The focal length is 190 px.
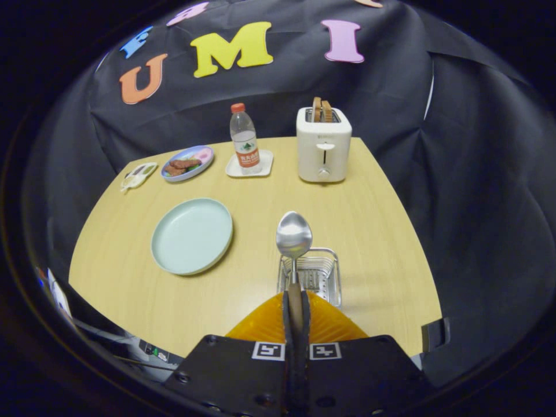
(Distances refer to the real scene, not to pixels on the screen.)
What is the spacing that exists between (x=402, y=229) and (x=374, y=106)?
2.108 ft

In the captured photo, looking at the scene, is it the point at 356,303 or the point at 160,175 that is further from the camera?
the point at 160,175

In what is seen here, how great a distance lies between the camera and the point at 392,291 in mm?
256

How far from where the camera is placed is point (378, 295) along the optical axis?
25.8 centimetres

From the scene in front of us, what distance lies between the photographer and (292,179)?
49.9 cm

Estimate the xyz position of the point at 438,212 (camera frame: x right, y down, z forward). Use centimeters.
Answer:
(71.3, 1.8, 60.4)

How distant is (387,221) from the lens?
0.366 m

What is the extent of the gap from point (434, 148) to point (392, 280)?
0.718m

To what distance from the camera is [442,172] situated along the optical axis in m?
0.541

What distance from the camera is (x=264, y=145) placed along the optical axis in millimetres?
656

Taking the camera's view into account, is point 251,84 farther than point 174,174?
Yes

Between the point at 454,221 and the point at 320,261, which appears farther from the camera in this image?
the point at 454,221

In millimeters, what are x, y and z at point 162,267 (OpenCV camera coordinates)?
(-250, 138, 320)

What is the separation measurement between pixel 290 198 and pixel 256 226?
11.7 centimetres

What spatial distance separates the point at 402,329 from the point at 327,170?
427 mm

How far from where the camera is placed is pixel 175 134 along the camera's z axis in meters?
0.757

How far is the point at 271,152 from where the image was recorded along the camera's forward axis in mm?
598

